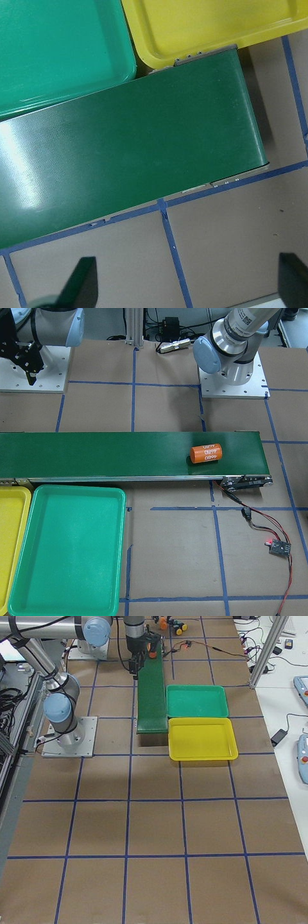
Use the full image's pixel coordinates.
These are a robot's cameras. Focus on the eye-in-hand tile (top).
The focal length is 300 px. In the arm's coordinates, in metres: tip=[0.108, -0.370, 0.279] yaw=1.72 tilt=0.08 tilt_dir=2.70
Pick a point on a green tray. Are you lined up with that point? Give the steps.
Green tray: pixel (39, 57)
Where the gripper would land: (166, 192)
Gap right in the image ≈ -0.170 m
Gap up in the image ≈ 0.184 m
Image right, in the arm's axes = (cos(yaw), sin(yaw)) = (cos(1.72), sin(1.72)) = (-0.149, 0.989)
Image up, in the arm's axes = (-sin(yaw), cos(yaw)) = (-0.989, -0.149)
Move = gap right × image right + gap up × image up = -0.170 × (-0.149, 0.989) + 0.184 × (-0.989, -0.149) = (-0.157, -0.196) m
Goal = tip + move = (0.108, -0.370) + (-0.157, -0.196) = (-0.049, -0.566) m
Distance to move = √((-0.157)² + (-0.196)²) = 0.251 m
Lined up (within 0.02 m)? 0.251 ≥ 0.02, so no
